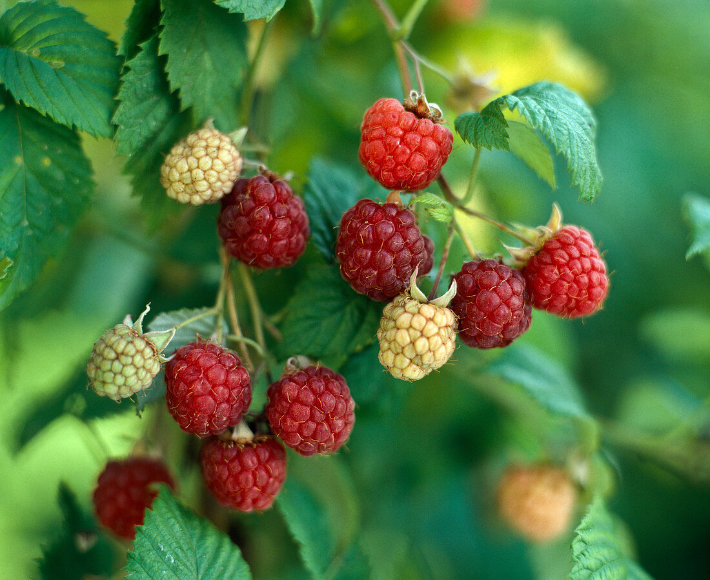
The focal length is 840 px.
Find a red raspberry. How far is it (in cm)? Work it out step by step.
Pixel: (381, 248)
Endpoints: (361, 199), (399, 292)
Size in pixels = sqrt((399 - 361)**2 + (292 - 199)**2) = 100 px
Physical size ~ 2.1 cm
Depth = focal length * physical size / size in pixels = 840 * 2.1 / 100 = 17.6 cm
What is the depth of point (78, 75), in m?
0.181
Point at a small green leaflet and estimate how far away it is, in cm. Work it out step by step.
Pixel: (549, 121)
Endpoints: (464, 113), (595, 150)
Size in pixels = sqrt((595 - 464)**2 + (150 - 113)**2) = 136 px
Physical size ~ 2.9 cm
Depth = focal length * physical size / size in pixels = 840 * 2.9 / 136 = 17.9 cm
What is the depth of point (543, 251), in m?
0.187
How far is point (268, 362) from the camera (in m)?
0.193
